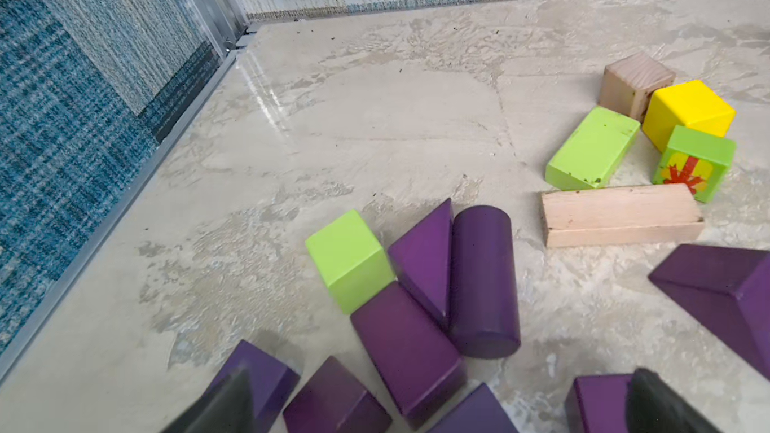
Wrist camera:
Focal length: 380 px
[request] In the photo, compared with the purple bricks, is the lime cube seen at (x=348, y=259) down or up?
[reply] up
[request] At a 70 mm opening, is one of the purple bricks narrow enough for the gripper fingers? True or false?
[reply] true
